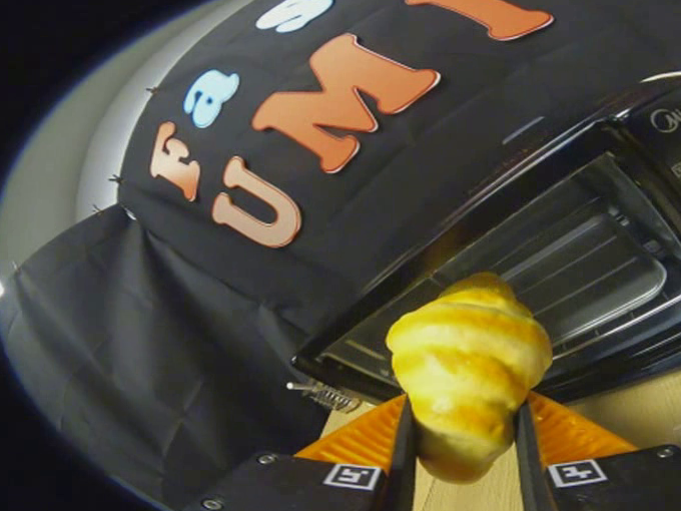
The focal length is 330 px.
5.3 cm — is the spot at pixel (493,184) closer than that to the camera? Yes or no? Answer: no
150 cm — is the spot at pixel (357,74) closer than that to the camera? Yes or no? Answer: yes
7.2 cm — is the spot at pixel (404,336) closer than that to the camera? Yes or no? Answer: no
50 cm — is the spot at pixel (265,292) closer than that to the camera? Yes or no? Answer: no
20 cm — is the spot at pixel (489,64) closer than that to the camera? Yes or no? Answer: no
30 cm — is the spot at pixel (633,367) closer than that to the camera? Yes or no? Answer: yes
